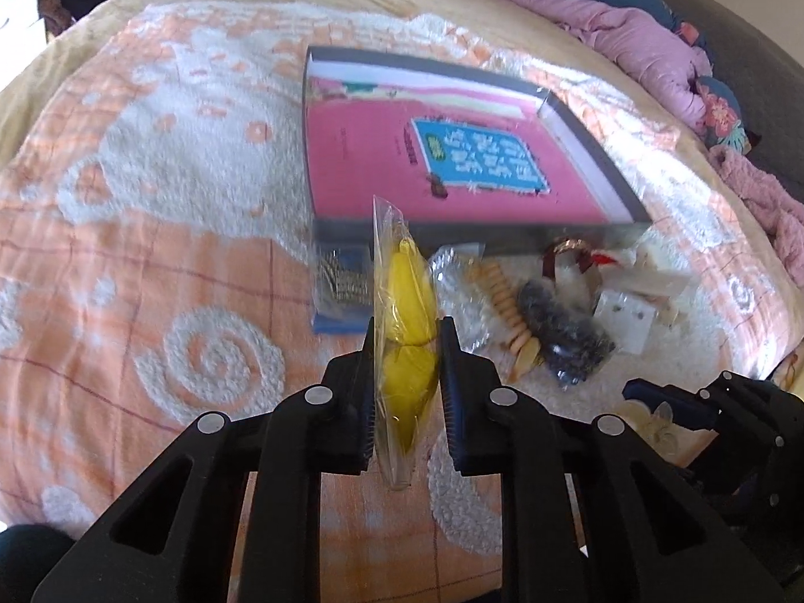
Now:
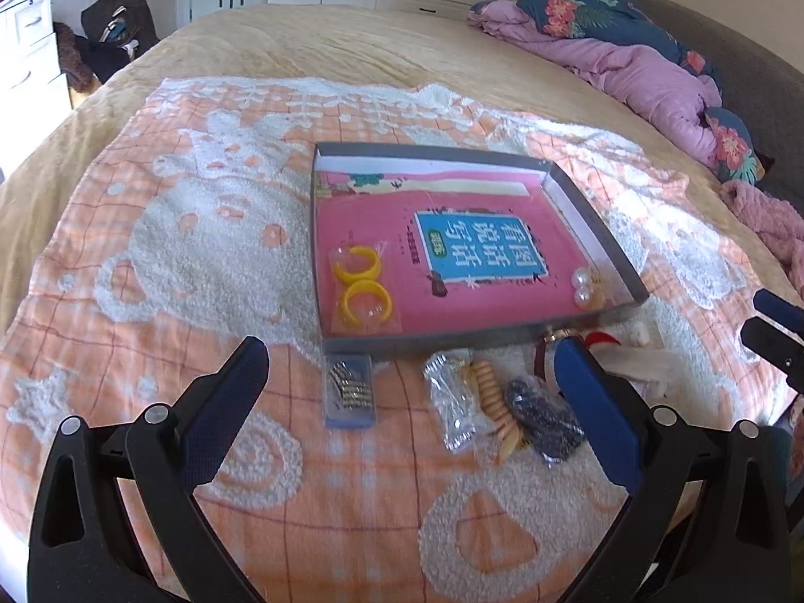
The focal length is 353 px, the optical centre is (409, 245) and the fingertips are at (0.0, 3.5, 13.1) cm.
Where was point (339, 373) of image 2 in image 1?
[332, 264]
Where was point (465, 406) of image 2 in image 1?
[476, 308]
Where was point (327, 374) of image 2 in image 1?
[318, 267]
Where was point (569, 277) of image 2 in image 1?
[569, 196]
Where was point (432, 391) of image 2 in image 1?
[439, 290]
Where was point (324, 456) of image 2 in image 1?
[311, 367]
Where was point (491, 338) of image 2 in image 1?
[496, 241]
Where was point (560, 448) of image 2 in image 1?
[579, 365]
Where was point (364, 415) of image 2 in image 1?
[361, 313]
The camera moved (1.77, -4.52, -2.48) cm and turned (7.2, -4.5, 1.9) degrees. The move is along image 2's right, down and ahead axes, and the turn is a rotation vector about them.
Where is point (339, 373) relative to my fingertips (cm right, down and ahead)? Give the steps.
Match in image 1: (332, 264)
Lens distortion: too large to triangulate
Depth by eye ≈ 20.1 cm
Right of the camera ≈ -4.2 cm
Down from the camera ≈ 7.8 cm
From the fingertips = (right, down, depth) − fingertips = (-4.2, 7.8, 20.1) − (0.0, 3.5, 13.1) = (-4.2, 4.3, 7.0) cm
Would the fingertips close on that exact spot? no
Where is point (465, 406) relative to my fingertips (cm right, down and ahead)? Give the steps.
Match in image 1: (476, 308)
Lens distortion: too large to triangulate
Depth by eye ≈ 20.4 cm
Right of the camera ≈ 3.5 cm
Down from the camera ≈ 10.1 cm
From the fingertips = (right, down, depth) − fingertips = (3.5, 10.1, 20.4) − (0.0, 3.5, 13.1) = (3.5, 6.6, 7.3) cm
Would the fingertips close on that exact spot? no
